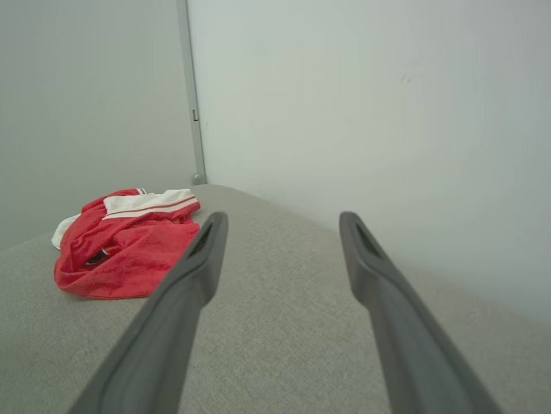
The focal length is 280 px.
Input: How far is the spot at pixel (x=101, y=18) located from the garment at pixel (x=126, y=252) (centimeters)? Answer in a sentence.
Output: Measured point to point, the spot at pixel (x=101, y=18) and the garment at pixel (x=126, y=252) are 66.8 centimeters apart.
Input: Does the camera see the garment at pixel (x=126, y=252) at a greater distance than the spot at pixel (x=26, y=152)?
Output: nope
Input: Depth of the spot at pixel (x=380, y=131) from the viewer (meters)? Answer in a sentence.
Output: From where the picture was taken, the spot at pixel (x=380, y=131) is about 0.550 meters away.
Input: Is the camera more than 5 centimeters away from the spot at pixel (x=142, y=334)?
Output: yep
